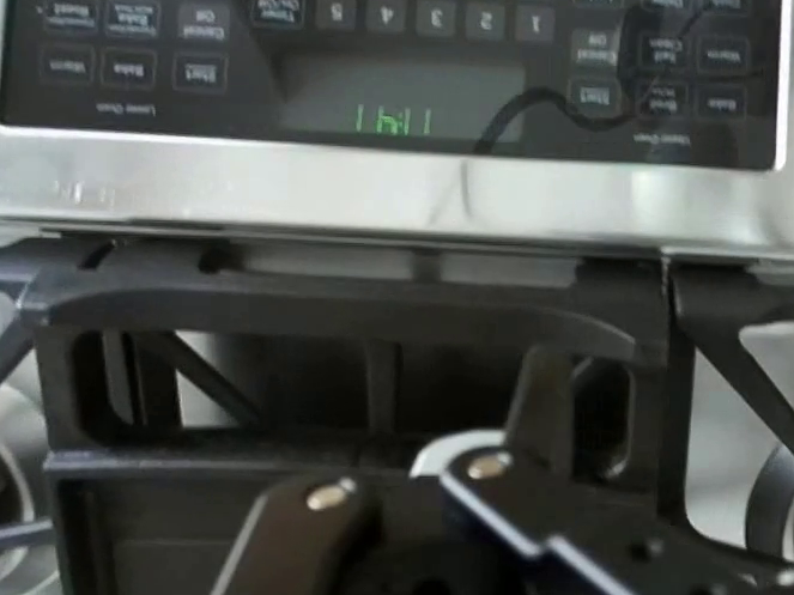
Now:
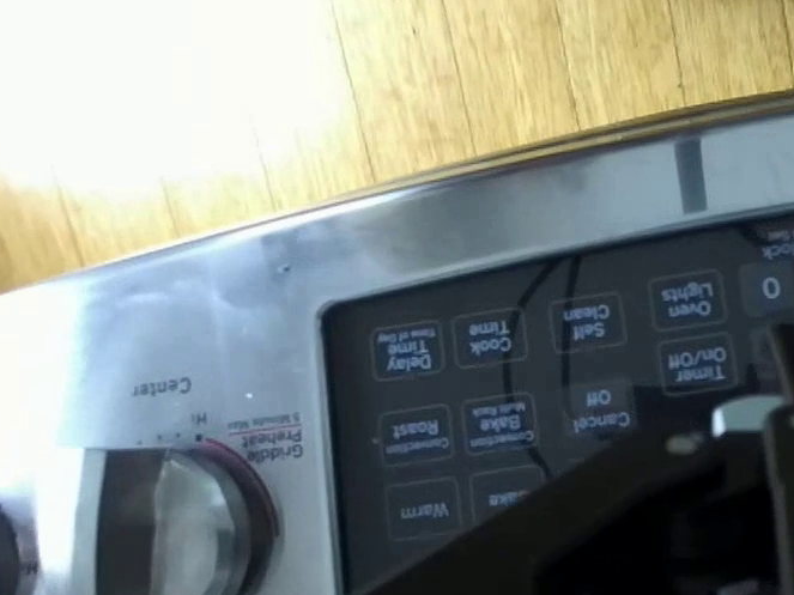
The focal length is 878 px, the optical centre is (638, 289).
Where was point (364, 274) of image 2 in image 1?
out of view
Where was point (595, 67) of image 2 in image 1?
out of view
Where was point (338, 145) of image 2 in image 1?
out of view
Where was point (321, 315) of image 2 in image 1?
out of view
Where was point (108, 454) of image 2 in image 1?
out of view
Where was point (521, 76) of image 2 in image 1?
out of view
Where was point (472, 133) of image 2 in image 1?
out of view
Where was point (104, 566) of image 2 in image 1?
out of view
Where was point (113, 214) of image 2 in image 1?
out of view
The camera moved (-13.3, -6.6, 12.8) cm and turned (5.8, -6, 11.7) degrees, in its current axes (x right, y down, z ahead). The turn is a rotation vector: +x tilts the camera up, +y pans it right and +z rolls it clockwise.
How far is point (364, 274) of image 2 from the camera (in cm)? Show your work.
Same point in image 1: out of view, so can't triangulate
Estimated depth ≈ 23.5 cm
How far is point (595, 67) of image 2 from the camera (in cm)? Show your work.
Same point in image 1: out of view, so can't triangulate
Estimated depth ≈ 109.6 cm
